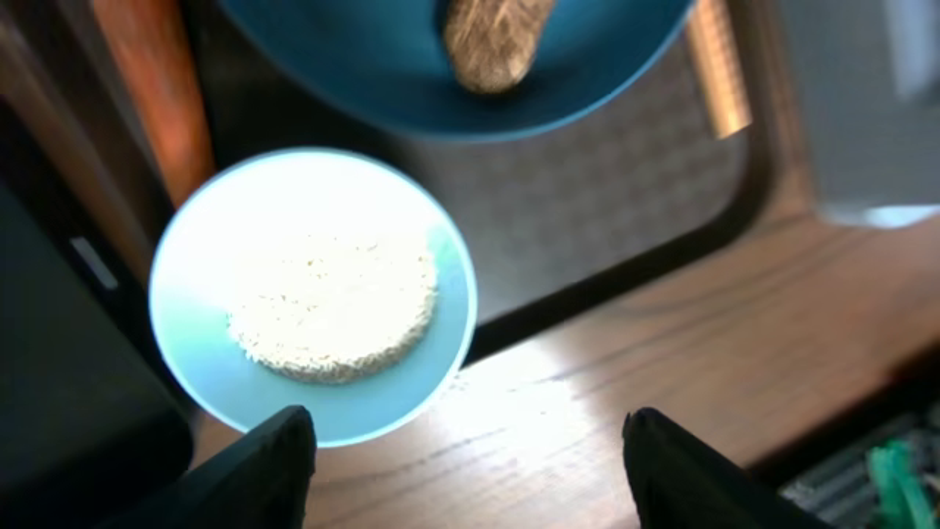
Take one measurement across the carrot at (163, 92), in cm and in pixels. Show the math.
Real size ≈ 2.4 cm
Endpoints: (135, 104), (196, 79)
Size in pixels = √((196 - 135)² + (104 - 79)²) = 66 px
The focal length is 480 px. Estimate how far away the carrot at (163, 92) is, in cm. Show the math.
Distance from the camera = focal length · real size / size in pixels = 480 · 2.4 / 66 = 17.5 cm
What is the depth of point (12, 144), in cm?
18.2
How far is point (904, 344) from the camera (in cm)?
31.3
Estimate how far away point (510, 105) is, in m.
0.204
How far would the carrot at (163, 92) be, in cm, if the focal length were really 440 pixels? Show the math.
Distance from the camera = focal length · real size / size in pixels = 440 · 2.4 / 66 = 16.0 cm
